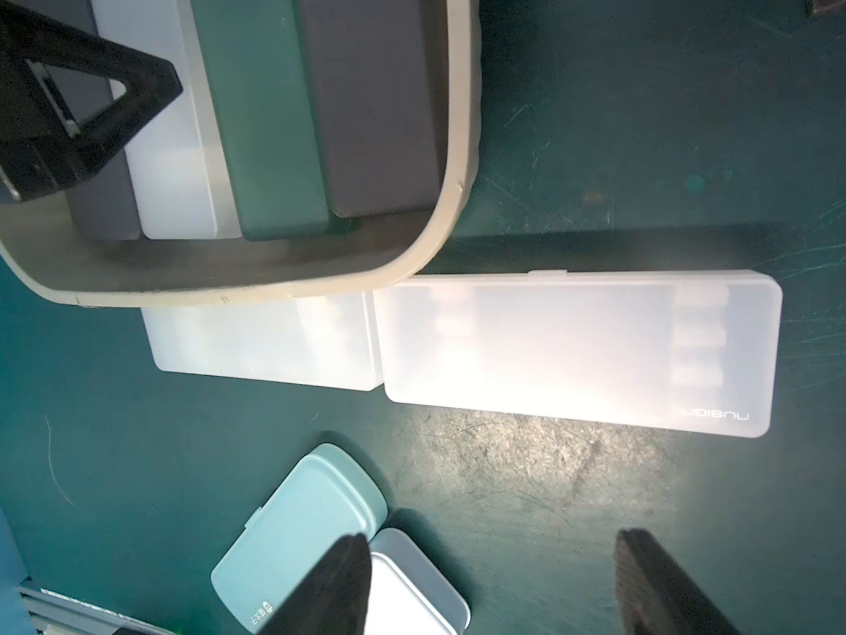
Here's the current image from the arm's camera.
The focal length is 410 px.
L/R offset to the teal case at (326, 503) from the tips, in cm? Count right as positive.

-11.6

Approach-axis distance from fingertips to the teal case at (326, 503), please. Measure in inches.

5.9

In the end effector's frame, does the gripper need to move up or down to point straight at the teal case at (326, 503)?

down

